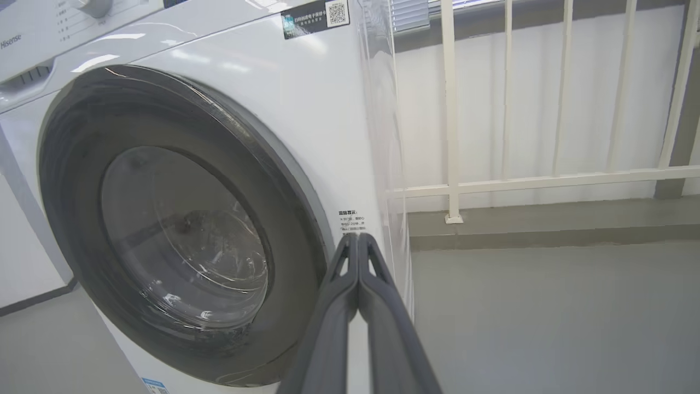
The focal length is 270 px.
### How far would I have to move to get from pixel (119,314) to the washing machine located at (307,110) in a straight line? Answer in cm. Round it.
48 centimetres

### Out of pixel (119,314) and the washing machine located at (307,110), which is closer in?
the washing machine located at (307,110)

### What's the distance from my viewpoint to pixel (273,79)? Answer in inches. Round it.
11 inches

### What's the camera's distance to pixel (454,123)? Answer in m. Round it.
0.99 metres

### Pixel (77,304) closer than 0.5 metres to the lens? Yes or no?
no

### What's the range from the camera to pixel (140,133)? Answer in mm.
314 millimetres

